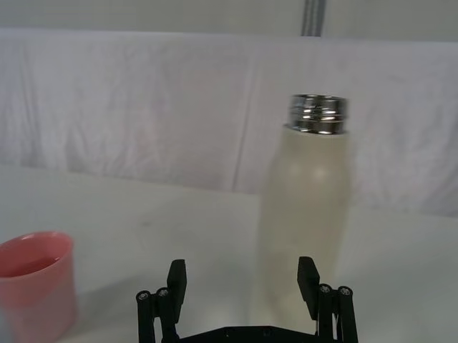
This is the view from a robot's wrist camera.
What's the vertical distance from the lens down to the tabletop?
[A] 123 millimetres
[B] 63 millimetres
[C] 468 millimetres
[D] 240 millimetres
[D] 240 millimetres
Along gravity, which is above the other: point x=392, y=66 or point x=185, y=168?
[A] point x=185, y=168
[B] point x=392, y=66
[B] point x=392, y=66
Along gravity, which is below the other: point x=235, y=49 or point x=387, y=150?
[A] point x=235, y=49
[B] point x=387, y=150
[B] point x=387, y=150
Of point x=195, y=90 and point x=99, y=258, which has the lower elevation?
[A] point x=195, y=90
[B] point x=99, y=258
[B] point x=99, y=258
